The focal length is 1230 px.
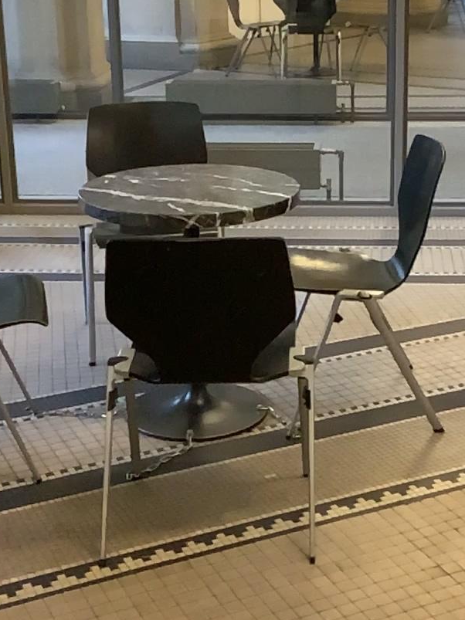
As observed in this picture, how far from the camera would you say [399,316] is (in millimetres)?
4571

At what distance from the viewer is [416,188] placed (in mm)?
3560

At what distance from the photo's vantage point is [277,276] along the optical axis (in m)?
2.84

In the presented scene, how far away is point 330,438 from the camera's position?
362 centimetres

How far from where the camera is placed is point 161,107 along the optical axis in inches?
178

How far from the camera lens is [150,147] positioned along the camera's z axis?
4441 mm

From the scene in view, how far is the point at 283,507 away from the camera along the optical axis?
3.23 meters

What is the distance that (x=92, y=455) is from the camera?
355 centimetres
